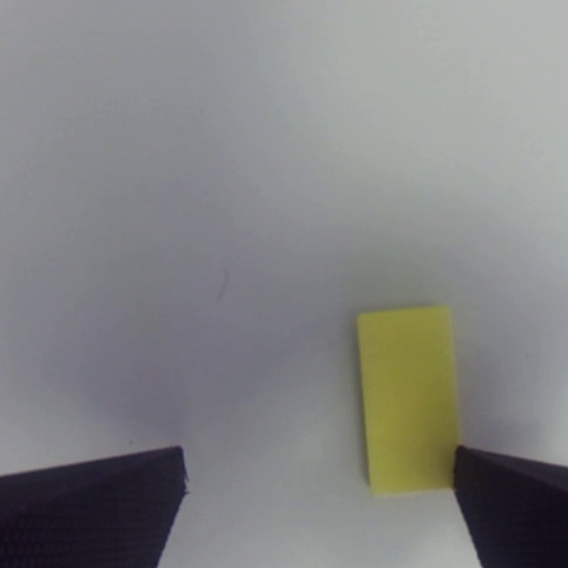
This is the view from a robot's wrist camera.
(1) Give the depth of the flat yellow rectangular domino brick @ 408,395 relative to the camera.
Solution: 11.7 cm
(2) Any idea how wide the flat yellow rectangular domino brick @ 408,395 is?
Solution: 2.1 cm
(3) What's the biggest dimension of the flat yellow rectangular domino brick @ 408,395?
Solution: 4.2 cm
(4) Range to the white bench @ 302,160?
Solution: 13.0 cm
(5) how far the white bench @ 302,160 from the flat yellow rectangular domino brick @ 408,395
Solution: 6.3 cm
